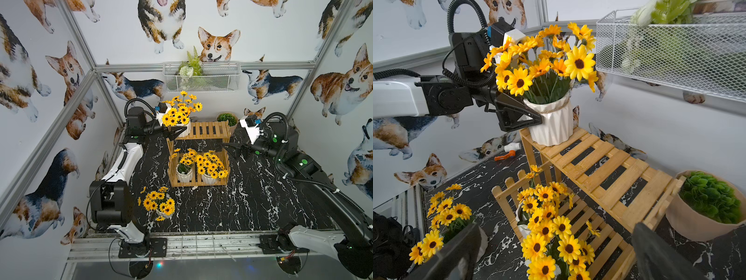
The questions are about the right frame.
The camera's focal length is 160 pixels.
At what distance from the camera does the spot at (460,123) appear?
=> ~651mm
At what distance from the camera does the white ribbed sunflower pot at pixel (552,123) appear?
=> ~271mm
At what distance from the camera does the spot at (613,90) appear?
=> ~596mm
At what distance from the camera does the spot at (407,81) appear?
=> ~254mm
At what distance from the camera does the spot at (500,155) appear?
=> ~714mm
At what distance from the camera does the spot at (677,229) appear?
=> ~413mm
